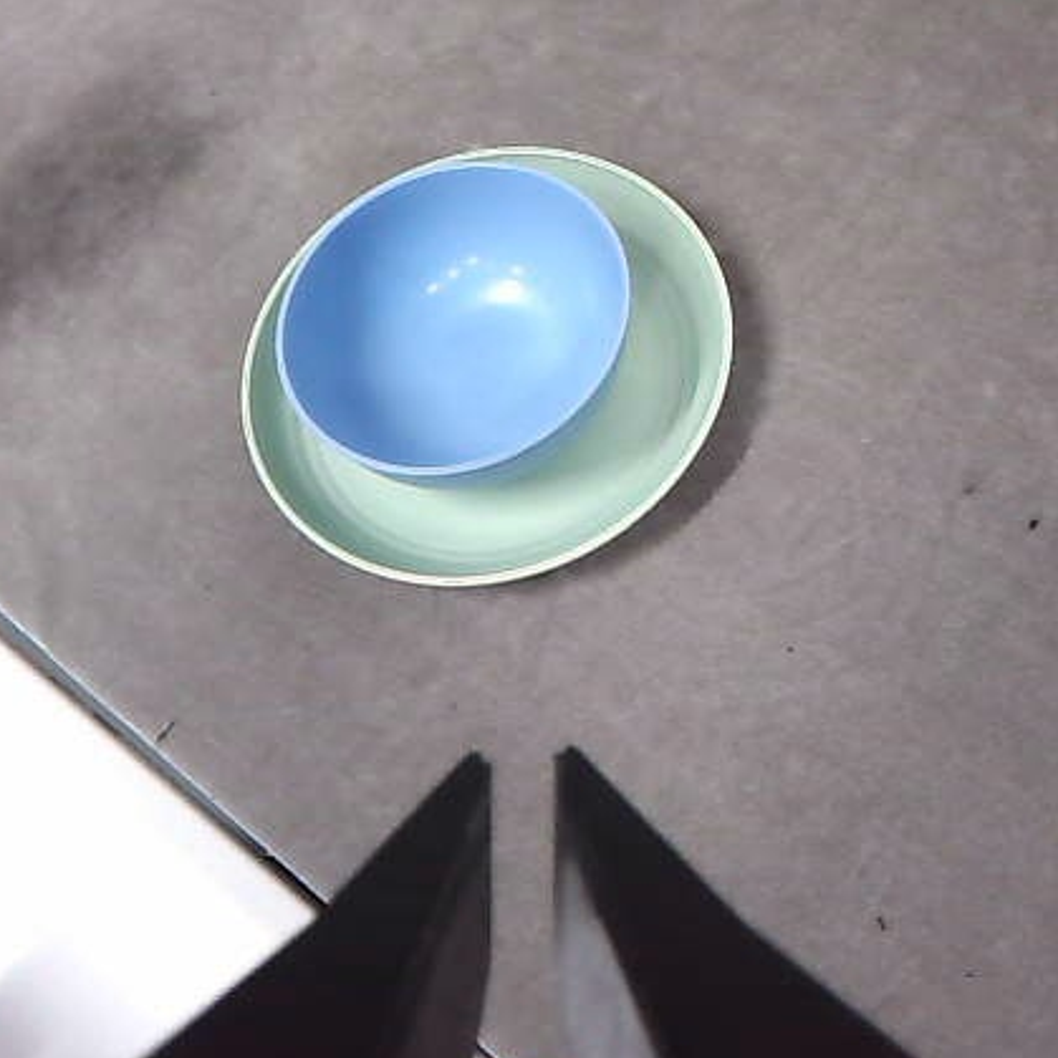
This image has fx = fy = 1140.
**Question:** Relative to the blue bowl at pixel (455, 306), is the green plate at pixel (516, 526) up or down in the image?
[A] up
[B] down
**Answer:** [B]

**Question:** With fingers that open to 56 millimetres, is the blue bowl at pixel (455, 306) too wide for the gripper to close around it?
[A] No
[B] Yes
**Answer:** [B]

